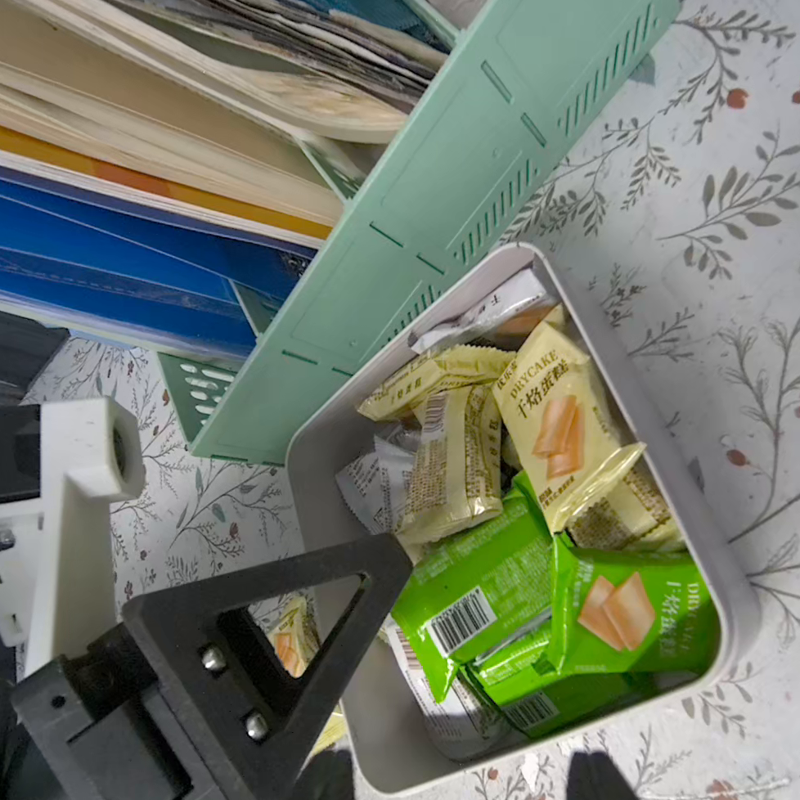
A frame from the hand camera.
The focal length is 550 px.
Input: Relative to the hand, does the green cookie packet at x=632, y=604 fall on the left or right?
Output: right
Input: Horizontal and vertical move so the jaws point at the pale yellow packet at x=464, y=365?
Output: 0.2 cm left, 1.2 cm up
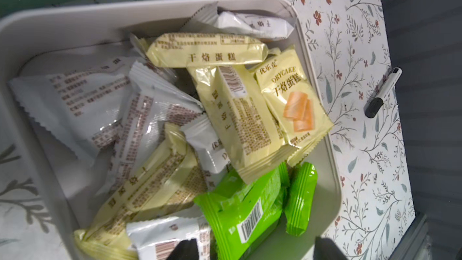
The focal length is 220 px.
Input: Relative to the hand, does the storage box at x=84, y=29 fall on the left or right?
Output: left
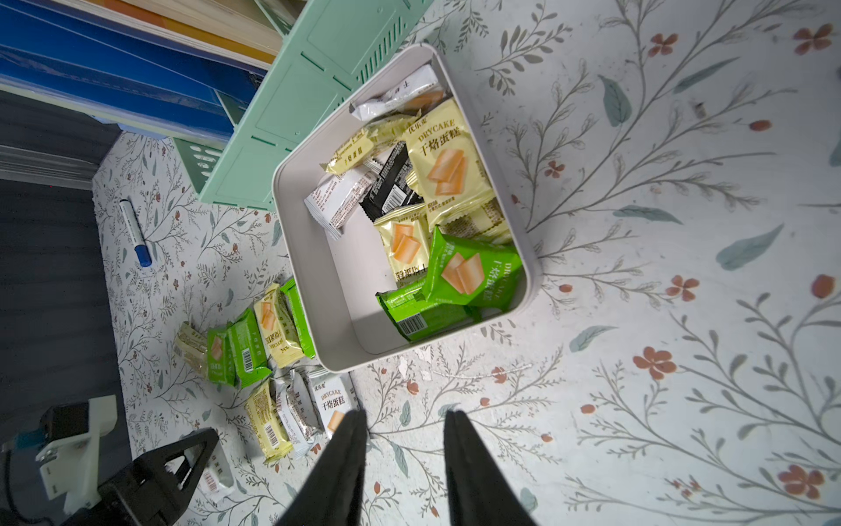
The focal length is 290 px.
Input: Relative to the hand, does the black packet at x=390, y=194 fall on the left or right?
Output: left
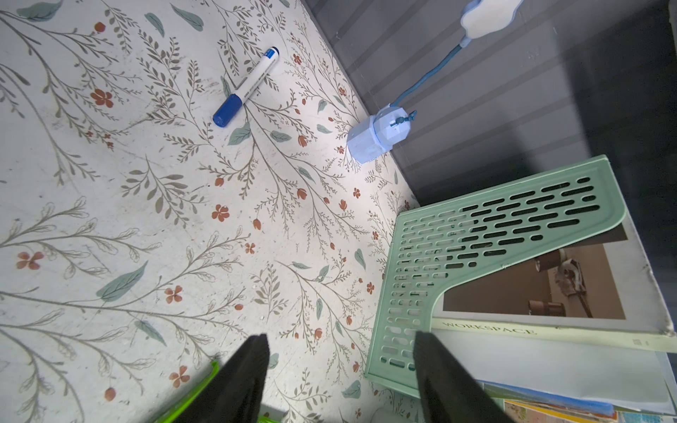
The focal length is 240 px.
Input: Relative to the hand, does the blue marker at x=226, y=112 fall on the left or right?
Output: left
